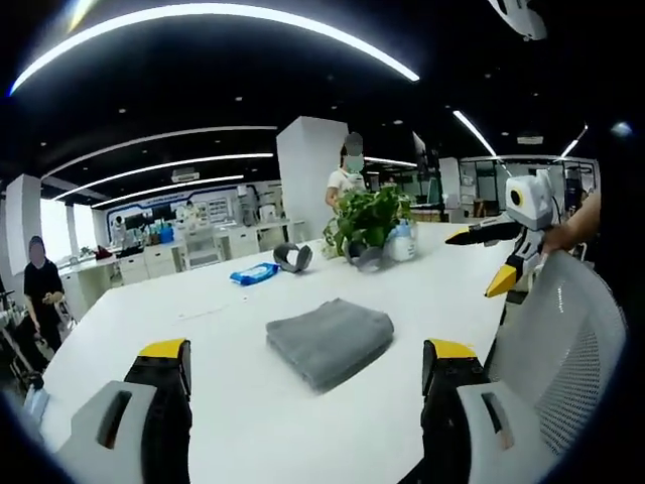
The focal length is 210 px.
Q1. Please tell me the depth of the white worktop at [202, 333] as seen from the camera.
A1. 41.8 centimeters

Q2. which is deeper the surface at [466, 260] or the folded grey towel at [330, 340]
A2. the surface at [466, 260]

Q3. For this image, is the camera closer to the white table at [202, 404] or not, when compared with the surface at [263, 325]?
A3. yes

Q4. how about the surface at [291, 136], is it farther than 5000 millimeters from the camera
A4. no

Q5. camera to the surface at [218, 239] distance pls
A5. 275.3 centimeters

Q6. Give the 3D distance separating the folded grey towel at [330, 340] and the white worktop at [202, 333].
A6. 30.9 centimeters

